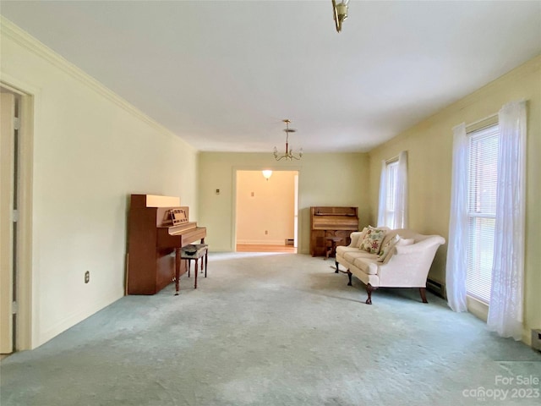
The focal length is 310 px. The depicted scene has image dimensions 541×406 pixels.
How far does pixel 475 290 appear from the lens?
3258 millimetres

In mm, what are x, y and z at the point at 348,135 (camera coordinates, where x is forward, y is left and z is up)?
(5266, -1341, 1152)

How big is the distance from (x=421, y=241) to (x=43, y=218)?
12.5 feet

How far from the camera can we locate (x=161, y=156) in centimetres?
489

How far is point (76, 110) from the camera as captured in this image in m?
2.81

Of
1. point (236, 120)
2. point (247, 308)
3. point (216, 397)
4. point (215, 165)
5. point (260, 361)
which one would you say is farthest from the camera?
point (215, 165)

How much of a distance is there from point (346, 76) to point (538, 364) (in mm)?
2666

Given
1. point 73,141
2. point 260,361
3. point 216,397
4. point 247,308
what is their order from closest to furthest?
point 216,397 < point 260,361 < point 73,141 < point 247,308

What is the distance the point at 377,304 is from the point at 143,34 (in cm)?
347

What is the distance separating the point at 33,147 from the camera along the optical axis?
2318mm

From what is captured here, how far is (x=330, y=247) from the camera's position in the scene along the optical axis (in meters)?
6.71

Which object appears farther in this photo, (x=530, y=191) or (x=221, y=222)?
(x=221, y=222)

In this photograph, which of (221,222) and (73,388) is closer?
(73,388)

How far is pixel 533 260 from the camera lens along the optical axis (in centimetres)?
250

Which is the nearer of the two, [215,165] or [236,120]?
[236,120]

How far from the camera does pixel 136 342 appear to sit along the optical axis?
8.13 feet

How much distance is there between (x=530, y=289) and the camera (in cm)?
252

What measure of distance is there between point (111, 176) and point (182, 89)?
1251 millimetres

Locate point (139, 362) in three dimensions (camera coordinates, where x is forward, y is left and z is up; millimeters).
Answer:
(2174, 925, -1128)

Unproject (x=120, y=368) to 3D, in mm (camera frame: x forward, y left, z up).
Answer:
(2090, 1021, -1125)

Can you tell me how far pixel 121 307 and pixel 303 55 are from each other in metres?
3.10

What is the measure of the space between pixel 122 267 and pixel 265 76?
2797 millimetres

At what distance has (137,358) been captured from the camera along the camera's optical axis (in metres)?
2.23
